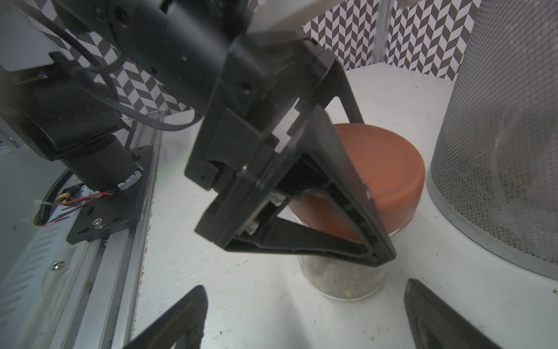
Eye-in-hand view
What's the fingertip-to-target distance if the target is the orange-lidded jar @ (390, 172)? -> Looks like 77mm.
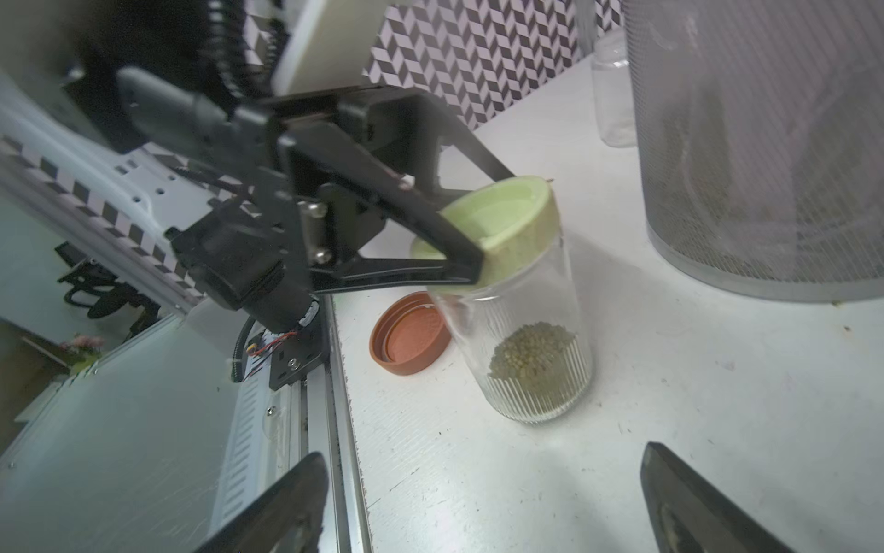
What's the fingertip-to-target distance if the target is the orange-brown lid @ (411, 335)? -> Looks like 198mm.
